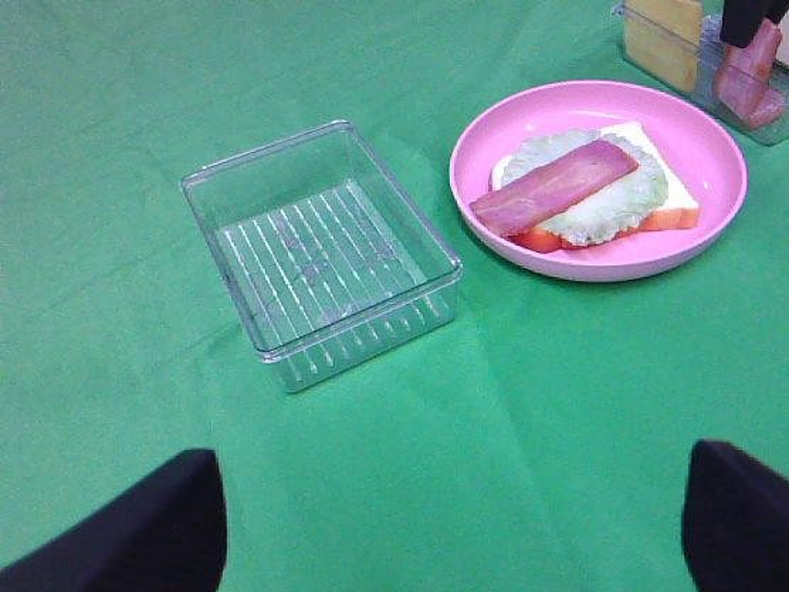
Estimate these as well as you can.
the bacon strip at (556, 185) lateral offset from jaws - right by 8.1 cm
end effector to the bacon strip at (556, 185) axial - 39.5 cm
